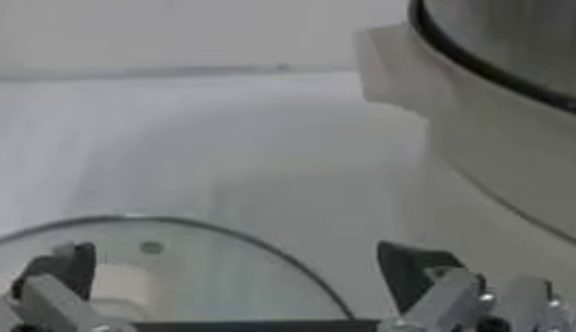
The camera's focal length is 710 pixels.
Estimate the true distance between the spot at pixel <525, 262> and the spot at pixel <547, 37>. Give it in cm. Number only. 10.1
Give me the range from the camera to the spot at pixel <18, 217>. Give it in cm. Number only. 46.9
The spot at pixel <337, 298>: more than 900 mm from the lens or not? no
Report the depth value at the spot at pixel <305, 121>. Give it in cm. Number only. 59.0
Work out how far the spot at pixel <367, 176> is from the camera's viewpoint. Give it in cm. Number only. 51.6
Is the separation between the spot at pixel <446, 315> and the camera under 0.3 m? yes
